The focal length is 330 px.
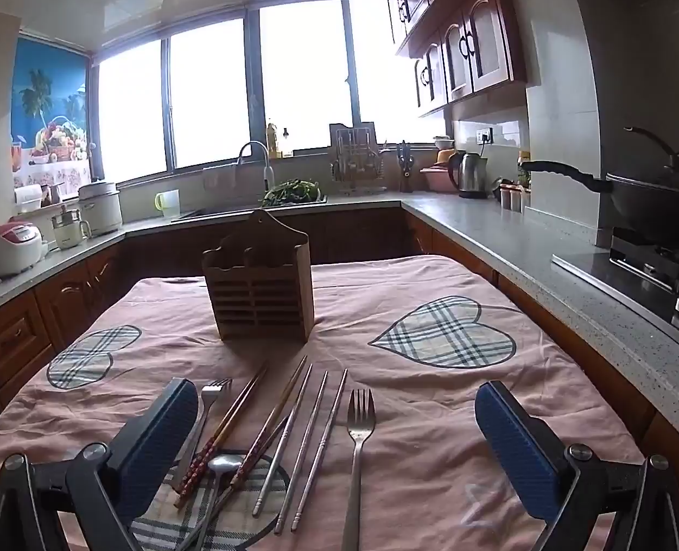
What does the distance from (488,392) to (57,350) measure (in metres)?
1.448

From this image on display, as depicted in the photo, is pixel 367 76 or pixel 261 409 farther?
pixel 367 76

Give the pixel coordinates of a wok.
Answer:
[670, 205]

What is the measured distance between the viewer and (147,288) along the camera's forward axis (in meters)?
0.732

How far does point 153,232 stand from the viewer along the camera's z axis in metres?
1.507

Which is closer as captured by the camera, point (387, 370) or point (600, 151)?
point (387, 370)

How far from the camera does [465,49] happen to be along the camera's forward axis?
106.0cm

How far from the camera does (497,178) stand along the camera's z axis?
4.668ft

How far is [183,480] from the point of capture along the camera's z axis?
0.761ft

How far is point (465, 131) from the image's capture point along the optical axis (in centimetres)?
188.6

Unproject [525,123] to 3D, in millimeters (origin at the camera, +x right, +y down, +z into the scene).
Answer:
(825, -679, 1205)

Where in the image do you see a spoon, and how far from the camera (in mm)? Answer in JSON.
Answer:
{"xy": [219, 471], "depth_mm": 245}

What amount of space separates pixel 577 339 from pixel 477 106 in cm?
145.4

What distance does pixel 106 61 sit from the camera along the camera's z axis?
5.786 ft

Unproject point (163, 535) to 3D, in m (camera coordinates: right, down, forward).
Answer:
(-0.139, 0.205, 0.177)

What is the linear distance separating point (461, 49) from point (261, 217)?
119.8 cm

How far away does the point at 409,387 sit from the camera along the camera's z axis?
13.96 inches

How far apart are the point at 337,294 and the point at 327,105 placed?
185.5 centimetres

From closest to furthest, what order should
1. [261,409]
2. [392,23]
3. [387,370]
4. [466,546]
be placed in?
[466,546], [261,409], [387,370], [392,23]
